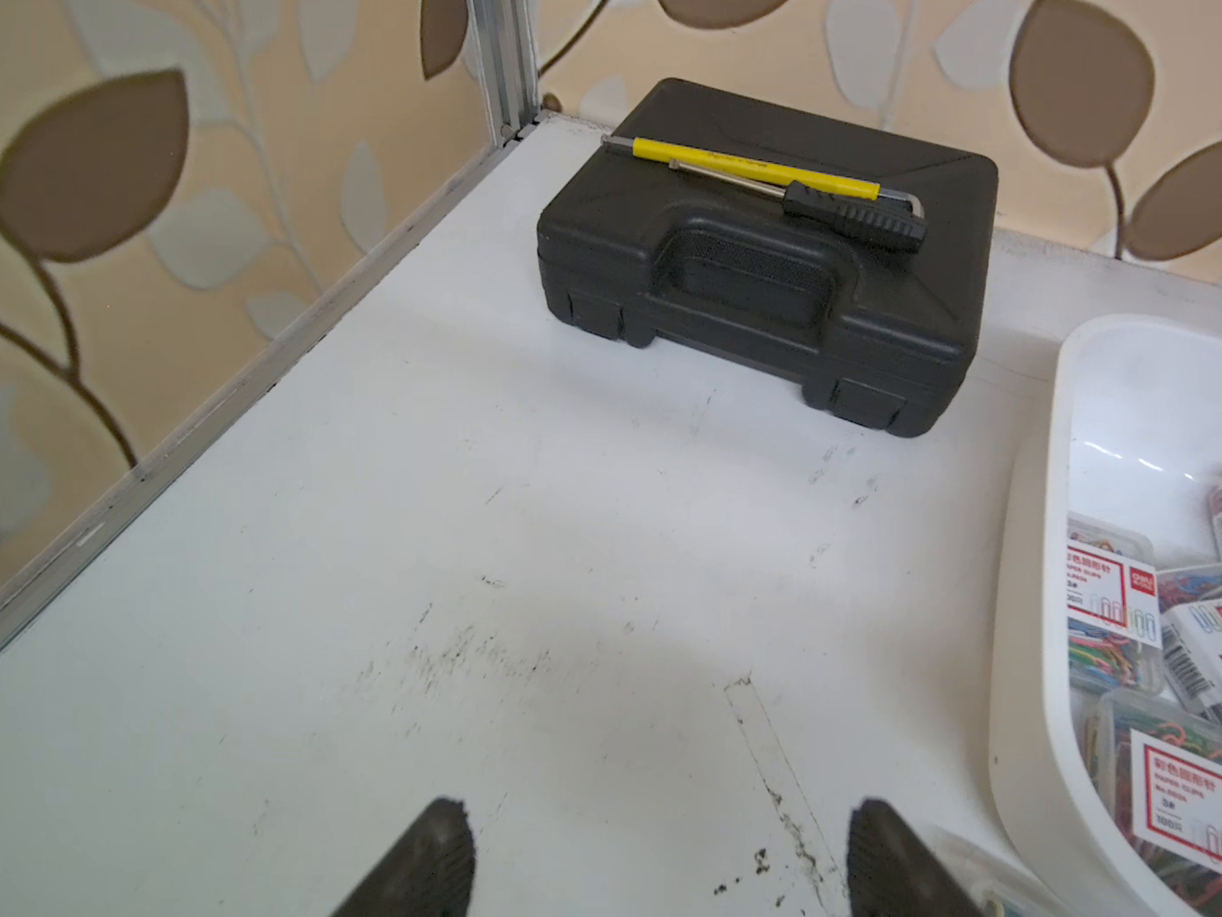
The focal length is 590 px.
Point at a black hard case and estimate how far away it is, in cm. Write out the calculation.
Pixel: (673, 256)
Opposite edges: (554, 199), (981, 306)
Size in the image = sqrt((981 - 554)^2 + (306 - 199)^2) = 440 px
True size: about 22.4 cm
Depth = focal length * true size / size in the image = 590 * 22.4 / 440 = 30.0 cm
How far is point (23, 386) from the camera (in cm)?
28.1
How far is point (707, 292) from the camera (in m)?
0.335
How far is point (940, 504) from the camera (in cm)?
29.9
